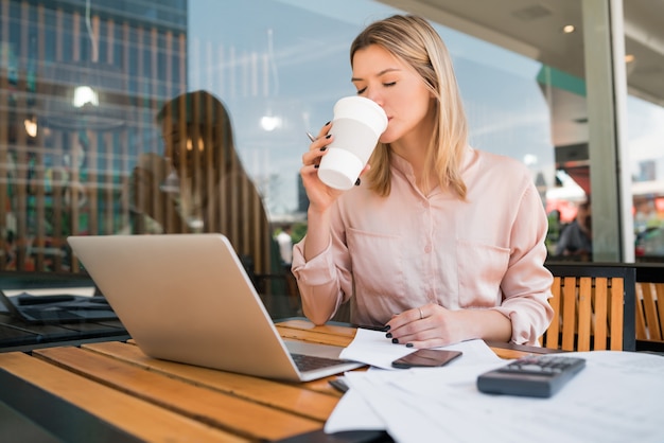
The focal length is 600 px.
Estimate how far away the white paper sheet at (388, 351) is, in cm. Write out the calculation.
Opposite edges: (346, 346), (498, 360)
Physical span parallel to the image plane ≈ 20.8 cm
Span in the image = √((498 − 346)² + (360 − 346)²) = 153 px
Depth = focal length × physical span / span in the image = 600 × 20.8 / 153 = 81.6 cm
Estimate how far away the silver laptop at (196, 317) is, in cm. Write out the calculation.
Opposite edges: (68, 238), (362, 364)
Physical span parallel to the image plane ≈ 36.6 cm
Span in the image = √((362 − 68)² + (364 − 238)²) = 320 px
Depth = focal length × physical span / span in the image = 600 × 36.6 / 320 = 68.6 cm
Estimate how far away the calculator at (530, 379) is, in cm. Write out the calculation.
Opposite edges: (477, 376), (573, 376)
Physical span parallel to the image plane ≈ 9.0 cm
Span in the image = 573 − 477 = 96 px
Depth = focal length × physical span / span in the image = 600 × 9.0 / 96 = 56.2 cm
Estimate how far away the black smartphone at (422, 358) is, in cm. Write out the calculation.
Opposite edges: (394, 360), (459, 357)
Physical span parallel to the image plane ≈ 8.0 cm
Span in the image = √((459 − 394)² + (360 − 357)²) = 65 px
Depth = focal length × physical span / span in the image = 600 × 8.0 / 65 = 73.8 cm
